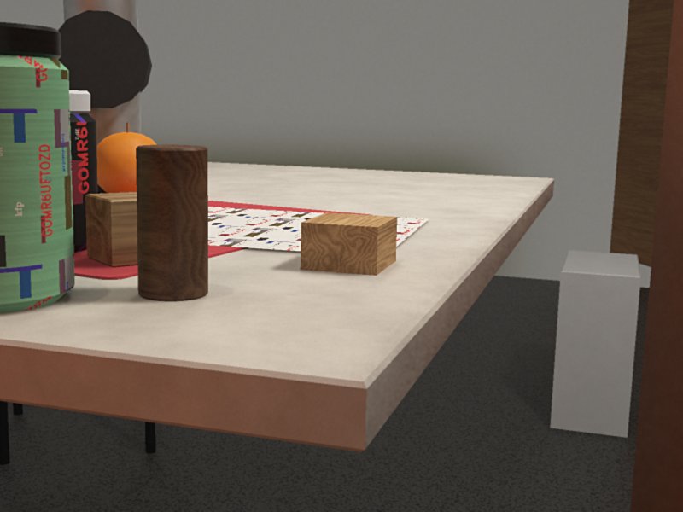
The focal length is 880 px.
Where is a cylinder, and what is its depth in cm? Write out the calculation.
Pixel: (172, 222)
Edge pixels: (172, 145), (172, 300)
Size in pixels = 300 - 145 = 155 px
True size ≈ 8.0 cm
Depth = focal length * true size / size in pixels = 880 * 8.0 / 155 = 45.4 cm
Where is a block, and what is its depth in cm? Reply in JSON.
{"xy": [348, 243], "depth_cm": 54.4}
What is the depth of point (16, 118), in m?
0.41
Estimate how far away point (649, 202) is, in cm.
548.2
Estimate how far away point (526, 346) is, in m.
3.60
